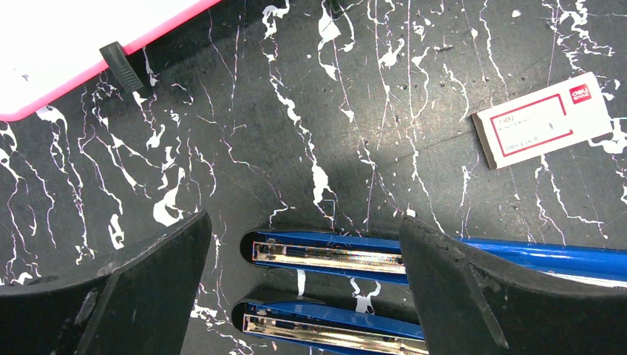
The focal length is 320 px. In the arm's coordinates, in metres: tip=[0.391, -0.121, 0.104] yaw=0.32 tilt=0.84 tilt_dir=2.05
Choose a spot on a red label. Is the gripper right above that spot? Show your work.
Red label: at (580, 92)
Going straight down, the gripper lands at: (323, 198)
Offset right in the image: about 0.158 m
Offset up in the image: about 0.069 m
Image right, in the arm's axes = (cos(yaw), sin(yaw)) = (cos(0.32), sin(0.32)) = (0.949, 0.315)
Image up, in the arm's axes = (-sin(yaw), cos(yaw)) = (-0.315, 0.949)
Move = offset right * image right + offset up * image up = 0.158 * (0.949, 0.315) + 0.069 * (-0.315, 0.949) = (0.128, 0.115) m
Target = tip + move = (0.391, -0.121) + (0.128, 0.115) = (0.519, -0.006) m
Length of the move = sqrt(0.128^2 + 0.115^2) = 0.172 m
Lined up (within 0.02 m)? 0.172 >= 0.02, so no
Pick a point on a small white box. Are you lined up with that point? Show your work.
Small white box: at (554, 117)
Going straight down, the gripper lands at: (323, 198)
Offset right in the image: about 0.144 m
Offset up in the image: about 0.054 m
Image right, in the arm's axes = (cos(yaw), sin(yaw)) = (cos(0.32), sin(0.32)) = (0.949, 0.315)
Image up, in the arm's axes = (-sin(yaw), cos(yaw)) = (-0.315, 0.949)
Move = offset right * image right + offset up * image up = 0.144 * (0.949, 0.315) + 0.054 * (-0.315, 0.949) = (0.120, 0.097) m
Target = tip + move = (0.391, -0.121) + (0.120, 0.097) = (0.511, -0.024) m
Length of the move = sqrt(0.120^2 + 0.097^2) = 0.154 m
Lined up (within 0.02 m)? 0.154 >= 0.02, so no
